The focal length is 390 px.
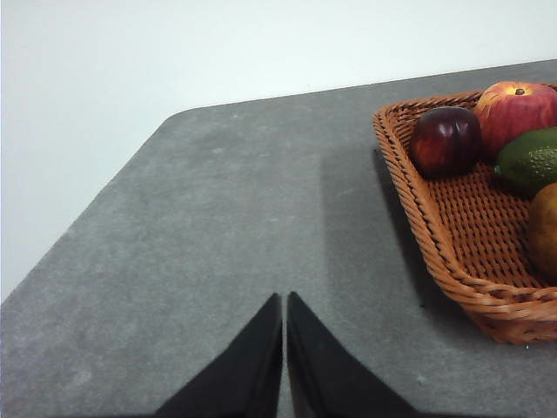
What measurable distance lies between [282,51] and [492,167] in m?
0.43

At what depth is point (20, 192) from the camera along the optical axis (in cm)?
81.9

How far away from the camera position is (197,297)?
1.004 ft

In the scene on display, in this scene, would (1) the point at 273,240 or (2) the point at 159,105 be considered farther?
(2) the point at 159,105

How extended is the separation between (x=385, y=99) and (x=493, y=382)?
49.9 centimetres

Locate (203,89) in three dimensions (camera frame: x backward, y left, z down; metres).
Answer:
(-0.717, 0.148, -0.218)

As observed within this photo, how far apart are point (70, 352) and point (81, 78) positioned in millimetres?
598

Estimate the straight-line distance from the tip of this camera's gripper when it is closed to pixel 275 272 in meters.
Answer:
0.20

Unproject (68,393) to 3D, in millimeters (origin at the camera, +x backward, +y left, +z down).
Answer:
(-250, 137, 116)

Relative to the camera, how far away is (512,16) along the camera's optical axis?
0.64 meters

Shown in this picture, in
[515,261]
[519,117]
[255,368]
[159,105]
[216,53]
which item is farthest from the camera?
[159,105]

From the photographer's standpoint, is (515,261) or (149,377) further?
(515,261)

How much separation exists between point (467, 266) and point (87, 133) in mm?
731

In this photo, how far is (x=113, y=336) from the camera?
0.935ft

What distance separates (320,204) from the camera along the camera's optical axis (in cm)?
39.3

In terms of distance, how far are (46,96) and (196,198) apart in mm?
492

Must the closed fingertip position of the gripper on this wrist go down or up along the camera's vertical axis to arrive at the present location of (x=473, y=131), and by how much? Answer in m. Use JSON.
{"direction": "up", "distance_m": 0.098}

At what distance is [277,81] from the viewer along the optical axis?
0.70 meters

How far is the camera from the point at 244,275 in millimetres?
319

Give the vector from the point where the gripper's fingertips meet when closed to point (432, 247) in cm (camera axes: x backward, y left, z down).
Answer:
(-9.9, -8.2, -0.8)

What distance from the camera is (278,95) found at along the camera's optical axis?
0.72m

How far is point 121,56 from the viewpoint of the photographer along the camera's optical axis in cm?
70.0

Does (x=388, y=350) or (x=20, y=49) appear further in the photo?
(x=20, y=49)

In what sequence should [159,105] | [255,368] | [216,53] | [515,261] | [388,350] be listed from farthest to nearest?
[159,105] → [216,53] → [515,261] → [388,350] → [255,368]

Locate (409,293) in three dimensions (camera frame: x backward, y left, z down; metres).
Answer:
(-0.277, -0.087, 0.058)

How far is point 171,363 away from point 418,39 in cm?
63.1

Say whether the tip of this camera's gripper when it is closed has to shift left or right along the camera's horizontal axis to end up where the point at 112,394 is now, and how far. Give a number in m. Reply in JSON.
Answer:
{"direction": "left", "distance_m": 0.107}
